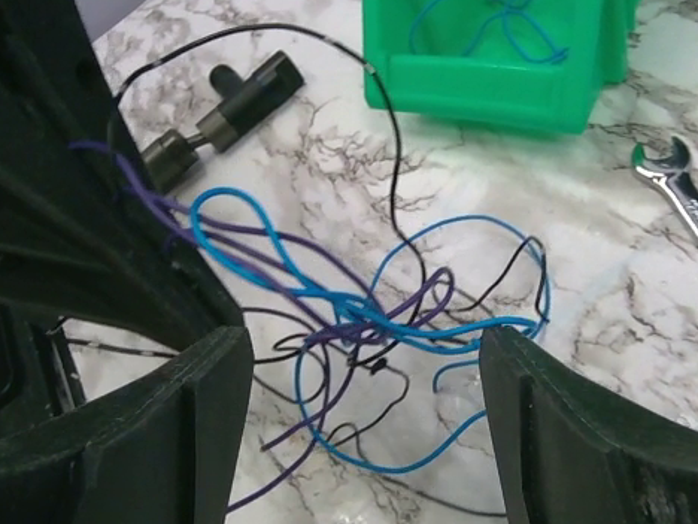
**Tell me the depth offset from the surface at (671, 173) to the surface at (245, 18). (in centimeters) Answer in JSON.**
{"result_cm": 22.9}

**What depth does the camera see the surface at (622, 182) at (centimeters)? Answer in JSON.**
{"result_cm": 26.2}

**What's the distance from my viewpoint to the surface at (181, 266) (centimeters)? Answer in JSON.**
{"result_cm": 16.6}

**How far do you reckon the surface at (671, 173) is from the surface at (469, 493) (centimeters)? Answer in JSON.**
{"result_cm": 16.3}

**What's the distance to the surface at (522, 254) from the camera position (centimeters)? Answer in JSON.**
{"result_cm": 26.5}

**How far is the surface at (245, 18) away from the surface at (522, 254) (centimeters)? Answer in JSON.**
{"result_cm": 33.0}

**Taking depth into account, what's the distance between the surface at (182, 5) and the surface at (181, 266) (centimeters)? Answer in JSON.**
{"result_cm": 44.8}

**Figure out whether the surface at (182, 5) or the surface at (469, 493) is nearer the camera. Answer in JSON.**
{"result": "surface at (469, 493)"}

